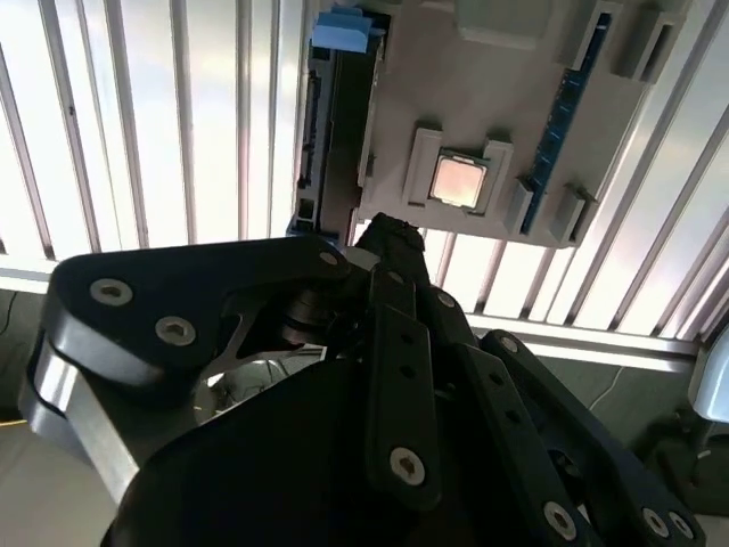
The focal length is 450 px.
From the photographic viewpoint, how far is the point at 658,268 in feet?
1.177

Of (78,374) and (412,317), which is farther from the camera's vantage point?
(412,317)

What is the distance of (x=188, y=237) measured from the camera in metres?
0.357

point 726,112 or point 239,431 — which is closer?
point 239,431

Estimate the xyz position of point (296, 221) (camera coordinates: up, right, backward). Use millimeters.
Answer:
(19, -25, -174)

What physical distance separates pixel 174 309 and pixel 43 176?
1.103 feet

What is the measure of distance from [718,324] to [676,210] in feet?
0.406

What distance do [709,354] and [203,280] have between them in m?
0.435

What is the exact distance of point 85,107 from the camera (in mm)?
305

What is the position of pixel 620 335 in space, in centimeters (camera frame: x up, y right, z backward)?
(-5.7, 22.7, -39.5)

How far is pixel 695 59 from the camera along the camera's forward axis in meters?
0.279

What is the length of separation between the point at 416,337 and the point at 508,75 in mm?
240

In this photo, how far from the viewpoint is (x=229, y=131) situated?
31.1cm

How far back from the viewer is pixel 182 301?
79mm

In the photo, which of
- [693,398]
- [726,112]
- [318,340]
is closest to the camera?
[318,340]

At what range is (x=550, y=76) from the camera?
277mm

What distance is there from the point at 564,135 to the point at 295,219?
7.43 inches

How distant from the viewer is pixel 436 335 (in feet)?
0.363

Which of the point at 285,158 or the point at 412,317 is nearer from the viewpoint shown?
the point at 412,317

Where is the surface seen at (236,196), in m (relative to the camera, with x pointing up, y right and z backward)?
(0.056, -0.094, -0.335)

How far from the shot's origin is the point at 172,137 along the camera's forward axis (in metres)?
0.314

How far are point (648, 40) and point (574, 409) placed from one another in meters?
0.242

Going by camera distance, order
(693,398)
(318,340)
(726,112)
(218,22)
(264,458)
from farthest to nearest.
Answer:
(693,398), (726,112), (218,22), (318,340), (264,458)
